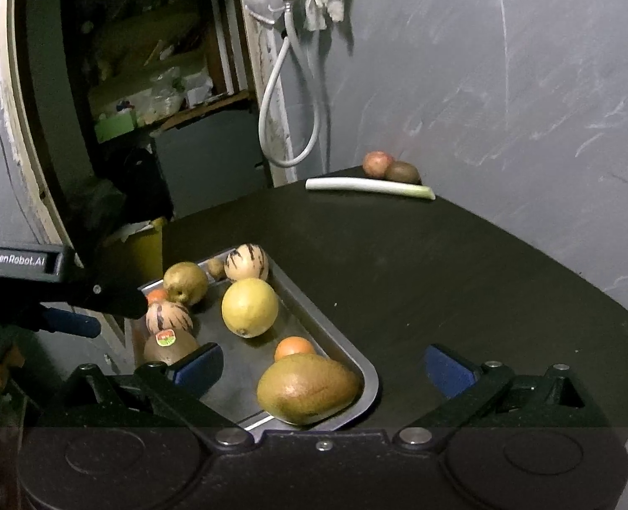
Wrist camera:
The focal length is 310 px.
The depth of the spot at (x=237, y=64) is 1548 mm.
The nearer to the camera, of the spot at (x=459, y=151) and the spot at (x=313, y=116), is the spot at (x=459, y=151).
Along the camera's viewing axis, the spot at (x=133, y=323) is 329 mm out.
The distance from the camera to the spot at (x=438, y=265) is 365 mm.
The range from the camera to the spot at (x=240, y=190) is 1278 mm.
The straight-line distance between the spot at (x=574, y=138) and the spot at (x=438, y=265) is 245 mm.
